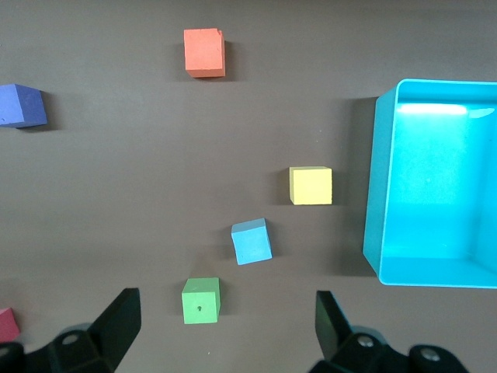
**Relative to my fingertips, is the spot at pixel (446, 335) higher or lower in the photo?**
The spot at pixel (446, 335) is lower in the photo.

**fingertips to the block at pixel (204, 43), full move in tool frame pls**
Go 5.8 cm to the left, 24.9 cm up and 33.7 cm forward.

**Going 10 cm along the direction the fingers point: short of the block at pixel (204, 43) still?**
yep

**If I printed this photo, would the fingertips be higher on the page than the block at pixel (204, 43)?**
Nope.

